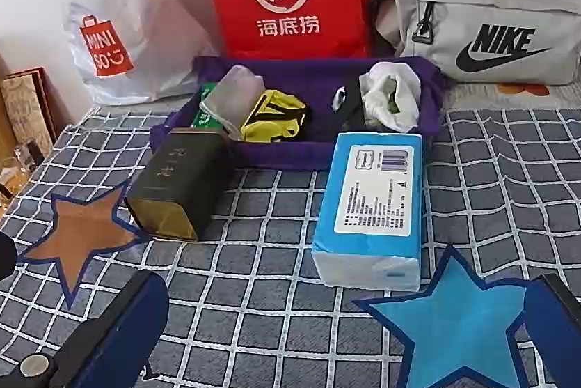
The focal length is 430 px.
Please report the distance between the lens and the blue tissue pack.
346 mm or so.

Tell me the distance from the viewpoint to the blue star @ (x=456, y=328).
It's about 326 mm away.

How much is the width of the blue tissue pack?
Maybe 88 mm.

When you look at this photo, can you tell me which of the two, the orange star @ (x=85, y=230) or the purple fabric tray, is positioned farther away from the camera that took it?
The purple fabric tray is farther.

